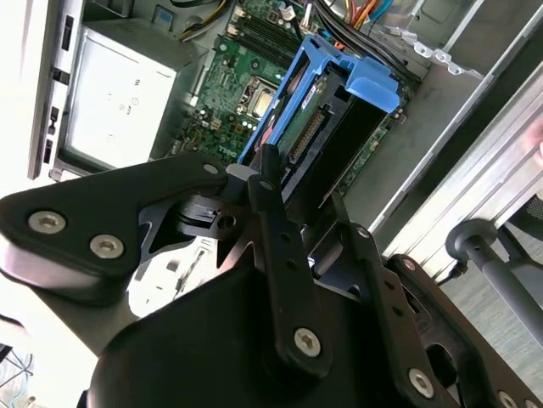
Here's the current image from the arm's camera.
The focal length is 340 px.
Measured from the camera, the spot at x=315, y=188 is 13.5 centimetres away.
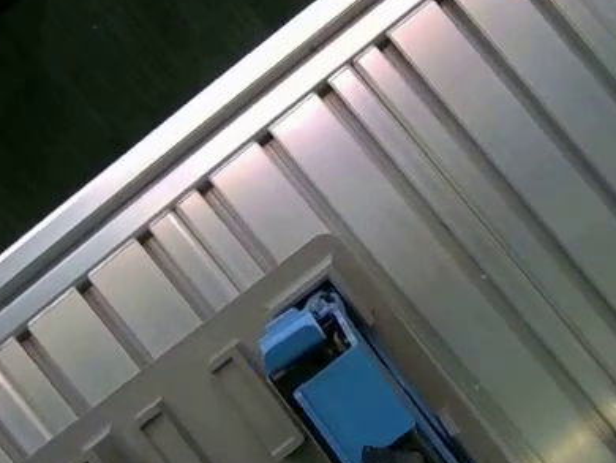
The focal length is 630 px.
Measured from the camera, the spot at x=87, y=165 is 115.8 centimetres away.
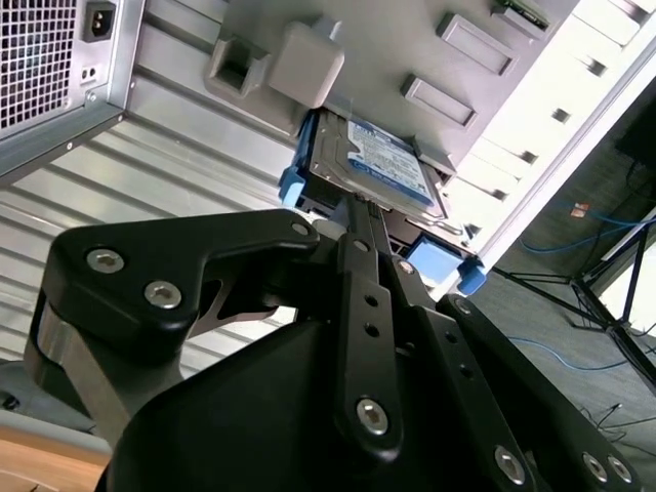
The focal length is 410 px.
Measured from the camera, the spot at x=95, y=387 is 7.0 centimetres away.
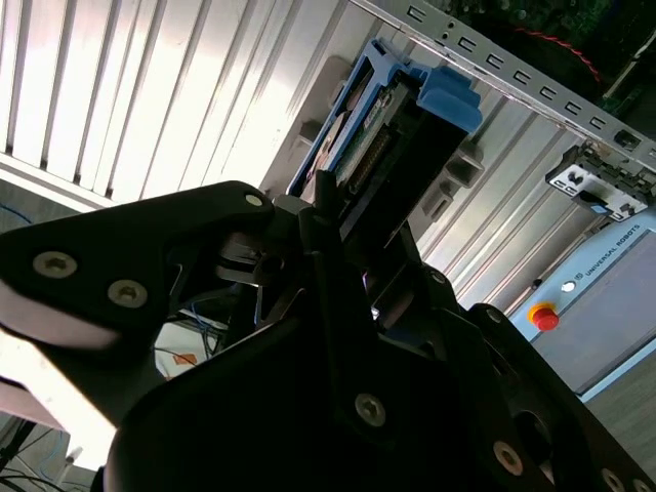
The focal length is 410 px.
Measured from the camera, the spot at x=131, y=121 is 45.8 centimetres away.
